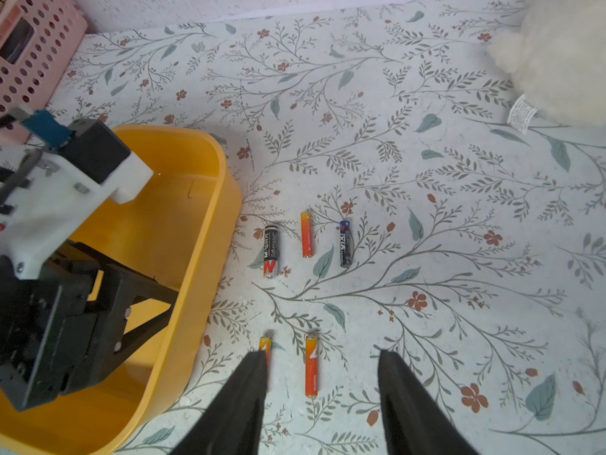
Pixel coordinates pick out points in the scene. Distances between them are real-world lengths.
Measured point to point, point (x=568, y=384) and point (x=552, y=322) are 0.042 metres apart.
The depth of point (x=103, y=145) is 0.171 metres.
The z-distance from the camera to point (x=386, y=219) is 0.251 metres.
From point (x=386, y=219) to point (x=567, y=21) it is 0.205 metres.
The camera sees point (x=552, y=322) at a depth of 0.196 metres.
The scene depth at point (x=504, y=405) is 0.187 metres.
